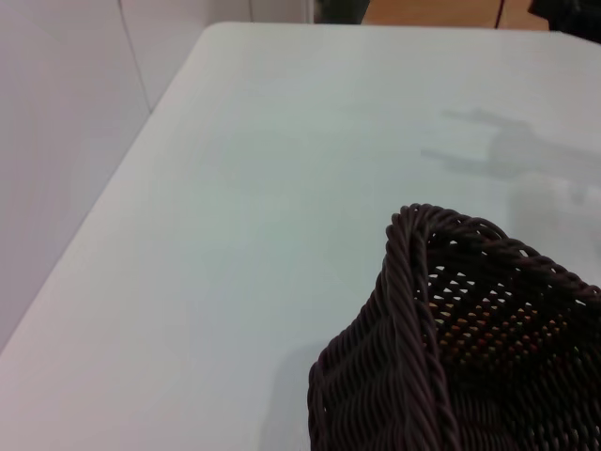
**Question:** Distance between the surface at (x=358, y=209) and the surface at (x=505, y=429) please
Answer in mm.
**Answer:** They're about 242 mm apart.

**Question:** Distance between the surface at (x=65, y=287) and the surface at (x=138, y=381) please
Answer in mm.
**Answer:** They're about 125 mm apart.

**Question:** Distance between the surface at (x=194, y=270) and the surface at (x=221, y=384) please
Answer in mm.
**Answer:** They're about 121 mm apart.

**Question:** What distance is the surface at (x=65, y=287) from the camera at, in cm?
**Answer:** Somewhere near 51.2 cm.

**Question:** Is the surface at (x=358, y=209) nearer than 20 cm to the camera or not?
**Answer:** no

